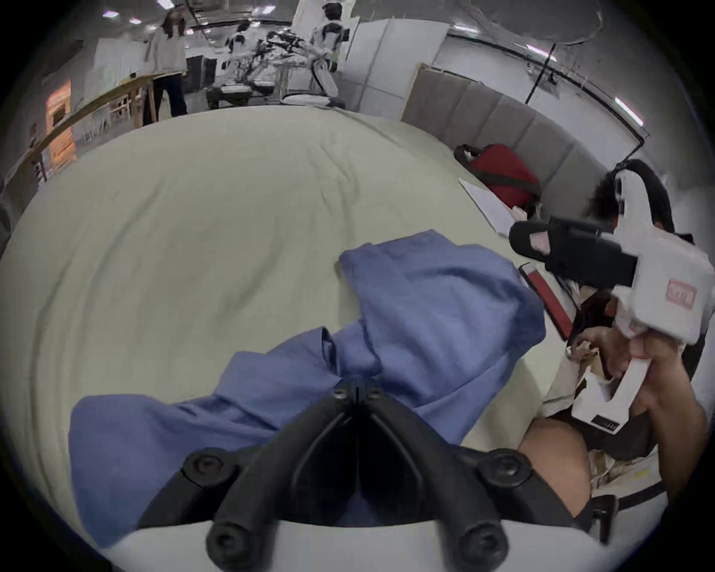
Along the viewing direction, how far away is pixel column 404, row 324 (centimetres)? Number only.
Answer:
13.2
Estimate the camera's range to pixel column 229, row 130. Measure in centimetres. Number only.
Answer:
35.6
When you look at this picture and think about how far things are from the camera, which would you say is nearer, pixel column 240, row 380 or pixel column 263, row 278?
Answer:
pixel column 240, row 380
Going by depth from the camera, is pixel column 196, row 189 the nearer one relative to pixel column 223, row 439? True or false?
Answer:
false
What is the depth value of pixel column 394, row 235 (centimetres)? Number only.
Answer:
25.1
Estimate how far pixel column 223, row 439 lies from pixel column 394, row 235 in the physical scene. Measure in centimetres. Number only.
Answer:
25.6
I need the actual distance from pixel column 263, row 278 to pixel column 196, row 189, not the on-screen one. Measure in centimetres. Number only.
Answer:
18.6
